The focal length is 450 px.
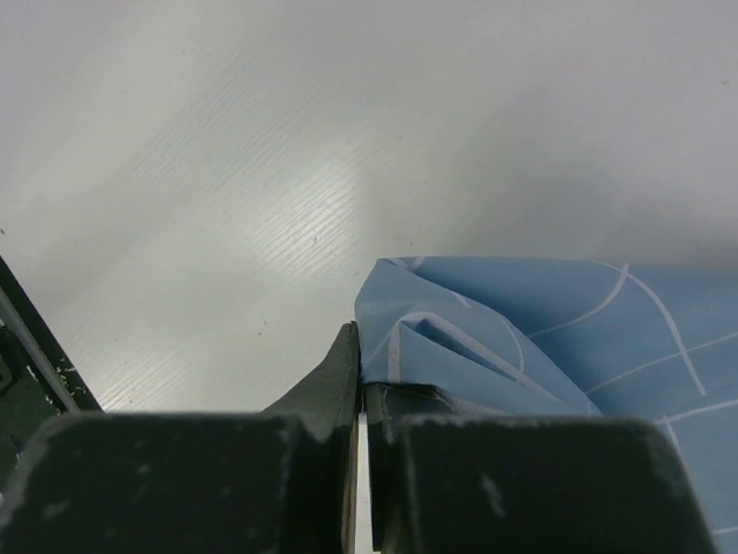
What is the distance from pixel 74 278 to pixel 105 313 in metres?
0.045

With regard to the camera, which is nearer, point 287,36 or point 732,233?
point 732,233

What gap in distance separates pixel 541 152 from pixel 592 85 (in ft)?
0.170

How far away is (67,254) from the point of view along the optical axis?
0.409 metres

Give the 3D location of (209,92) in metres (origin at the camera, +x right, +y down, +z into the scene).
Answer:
(-0.128, -0.149, 0.359)

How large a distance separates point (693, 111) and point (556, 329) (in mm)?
161

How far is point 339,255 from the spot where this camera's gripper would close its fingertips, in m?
0.199

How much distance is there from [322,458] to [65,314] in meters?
0.465

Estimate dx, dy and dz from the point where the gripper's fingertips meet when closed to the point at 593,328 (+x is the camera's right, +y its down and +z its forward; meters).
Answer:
(0.149, 0.016, 0.144)

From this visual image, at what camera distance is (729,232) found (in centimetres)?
28.2

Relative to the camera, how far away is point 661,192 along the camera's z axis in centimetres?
28.9

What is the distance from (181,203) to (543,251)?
28.8 centimetres

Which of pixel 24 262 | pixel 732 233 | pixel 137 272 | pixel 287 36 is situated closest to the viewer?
pixel 732 233

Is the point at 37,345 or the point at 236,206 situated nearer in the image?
the point at 236,206

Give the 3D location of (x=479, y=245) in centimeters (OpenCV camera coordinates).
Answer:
(7.8, -2.3, 31.8)

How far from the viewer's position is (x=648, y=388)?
0.291m

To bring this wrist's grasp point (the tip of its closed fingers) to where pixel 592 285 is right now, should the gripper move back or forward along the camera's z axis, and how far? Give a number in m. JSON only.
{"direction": "forward", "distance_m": 0.142}

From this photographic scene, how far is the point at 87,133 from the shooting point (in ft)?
1.282

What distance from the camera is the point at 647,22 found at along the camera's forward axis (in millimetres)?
282

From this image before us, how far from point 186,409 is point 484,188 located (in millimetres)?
310

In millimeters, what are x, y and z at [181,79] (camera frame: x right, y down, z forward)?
(-152, -162, 363)

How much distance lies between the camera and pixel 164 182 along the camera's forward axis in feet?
1.236

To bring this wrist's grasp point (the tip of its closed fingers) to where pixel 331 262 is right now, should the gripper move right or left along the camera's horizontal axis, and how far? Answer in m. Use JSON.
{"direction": "left", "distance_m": 0.027}

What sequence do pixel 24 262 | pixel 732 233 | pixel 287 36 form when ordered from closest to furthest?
1. pixel 732 233
2. pixel 287 36
3. pixel 24 262

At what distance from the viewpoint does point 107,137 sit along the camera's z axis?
386mm

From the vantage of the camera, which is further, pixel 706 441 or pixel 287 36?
pixel 287 36

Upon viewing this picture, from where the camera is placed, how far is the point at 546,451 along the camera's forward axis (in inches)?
1.28
